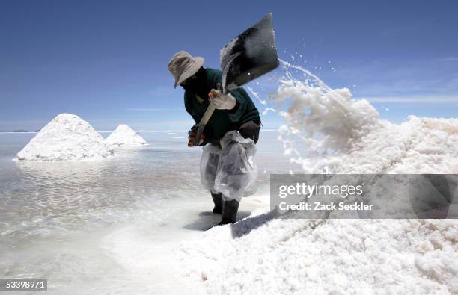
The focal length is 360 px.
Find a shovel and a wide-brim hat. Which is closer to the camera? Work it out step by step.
Shovel: at (244, 62), depth ≈ 272.3 cm
Wide-brim hat: at (184, 66), depth ≈ 305.4 cm
Depths: 272.3 < 305.4
Answer: shovel
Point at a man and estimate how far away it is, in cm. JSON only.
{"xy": [219, 133], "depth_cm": 320.1}
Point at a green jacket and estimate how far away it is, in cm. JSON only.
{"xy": [221, 116], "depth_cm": 311.5}
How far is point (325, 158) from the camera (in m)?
2.50
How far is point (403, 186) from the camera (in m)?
2.13
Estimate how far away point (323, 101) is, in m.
2.49
